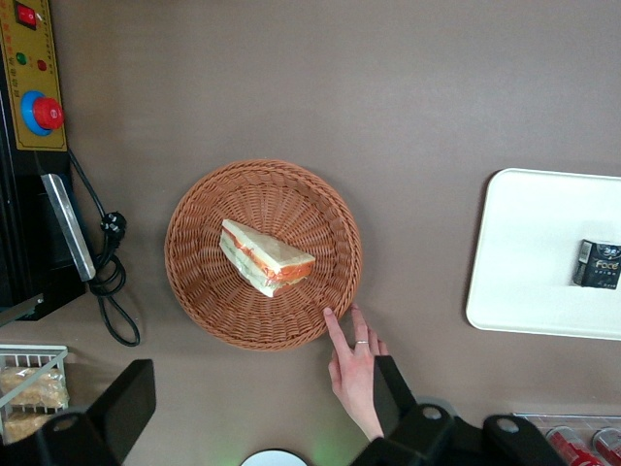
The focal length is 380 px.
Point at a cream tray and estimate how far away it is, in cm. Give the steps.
Location: (524, 252)
Edges: (542, 333), (554, 172)
Size in pixels = √((554 − 542)² + (333 − 172)²) = 161 px
Real size ≈ 26.7 cm
Distance from the camera = focal length × real size ÷ size in pixels = 380 × 26.7 ÷ 161 = 63.0 cm
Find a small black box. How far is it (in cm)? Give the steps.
Location: (597, 265)
Edges: (594, 287), (602, 243)
Size in pixels = √((602 − 594)² + (287 − 243)²) = 45 px
Real size ≈ 7.0 cm
Distance from the camera = focal length × real size ÷ size in pixels = 380 × 7.0 ÷ 45 = 59.1 cm
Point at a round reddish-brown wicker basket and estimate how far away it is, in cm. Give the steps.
Location: (195, 282)
Edges: (165, 255), (362, 255)
Size in pixels = 362 − 165 = 197 px
Real size ≈ 29.3 cm
Distance from the camera = focal length × real size ÷ size in pixels = 380 × 29.3 ÷ 197 = 56.5 cm
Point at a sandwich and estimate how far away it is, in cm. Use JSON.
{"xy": [264, 258], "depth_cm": 50.3}
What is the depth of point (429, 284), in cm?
61.7
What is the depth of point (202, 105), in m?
0.57
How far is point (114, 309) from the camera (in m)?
0.64
